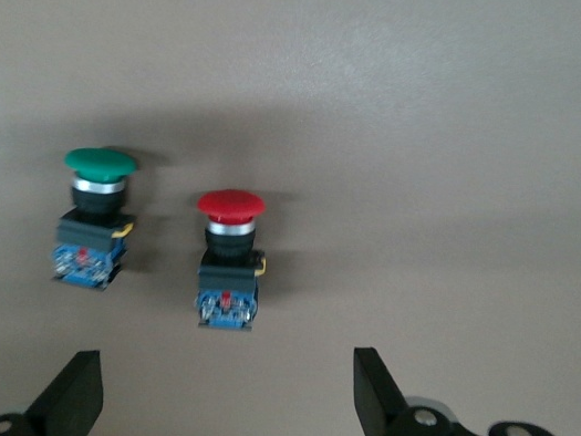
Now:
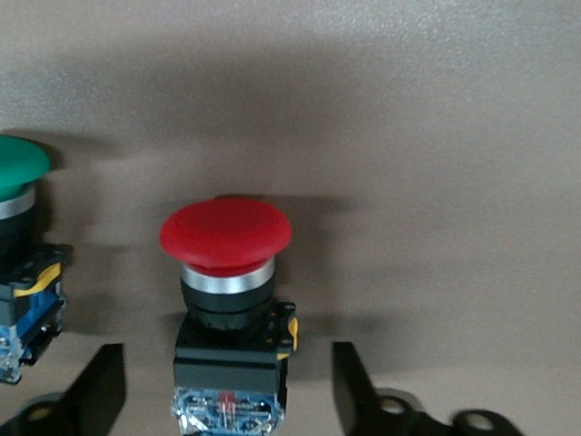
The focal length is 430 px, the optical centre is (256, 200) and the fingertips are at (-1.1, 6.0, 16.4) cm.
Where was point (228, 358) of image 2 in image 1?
[228, 272]
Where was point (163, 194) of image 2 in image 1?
[193, 187]
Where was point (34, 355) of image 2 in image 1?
[112, 277]
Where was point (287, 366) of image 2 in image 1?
[258, 284]
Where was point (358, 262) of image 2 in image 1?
[300, 230]
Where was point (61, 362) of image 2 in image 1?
[119, 289]
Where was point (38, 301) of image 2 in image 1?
[118, 244]
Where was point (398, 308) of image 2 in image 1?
[322, 256]
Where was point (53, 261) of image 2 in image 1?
[129, 221]
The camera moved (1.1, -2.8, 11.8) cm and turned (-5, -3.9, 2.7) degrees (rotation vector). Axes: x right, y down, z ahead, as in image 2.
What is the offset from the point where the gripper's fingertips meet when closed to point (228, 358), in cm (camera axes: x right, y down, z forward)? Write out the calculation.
In image 1: (228, 272)
Lens distortion: small
With the camera's turn undone = (228, 272) rotated by (5, 3.9, -2.7) degrees = (260, 234)
Disparity in y = 234 - 358 = -124 px
Pixels from centre = 234 - 200 = 34 px
Depth = (focal length * move down - pixels from centre * move ahead) / disparity = (430 * (-2.8) - 34 * 11.8) / (-124) = (-1204 - 401.2) / (-124) = -1605.2 / (-124) = 12.9 cm
Right of the camera = (x - centre x) * depth / focal length = (228 - 256) * 12.9 / 430 = -0.8 cm
Down from the camera = (y - centre y) * depth / focal length = (358 - 200) * 12.9 / 430 = 4.7 cm
From the fingertips = (right, down, depth) - fingertips = (-0.8, 4.7, 12.9) - (-1.1, 6.0, 16.4) = (0.3, -1.3, -3.5) cm
Would closing now pinch that exact spot? maybe
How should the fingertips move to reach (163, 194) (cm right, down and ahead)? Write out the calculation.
In image 1: (193, 187)
Lens distortion: small
With the camera's turn undone = (193, 187) rotated by (5, 3.9, -2.7) degrees = (221, 152)
Disparity in x = 221 - 163 = 58 px
Pixels from centre = 221 - 256 = -35 px
Depth = (focal length * move right - pixels from centre * move ahead) / disparity = (430 * 1.1 - (-35) * 11.8) / 58 = (473 - (-413)) / 58 = 886 / 58 = 15.3 cm
Right of the camera = (x - centre x) * depth / focal length = (163 - 256) * 15.3 / 430 = -3.3 cm
Down from the camera = (y - centre y) * depth / focal length = (194 - 200) * 15.3 / 430 = -0.2 cm
From the fingertips = (right, down, depth) - fingertips = (-3.3, -0.2, 15.3) - (-1.1, 6.0, 16.4) = (-2.2, -6.2, -1.1) cm
Would closing now pinch that exact spot? no
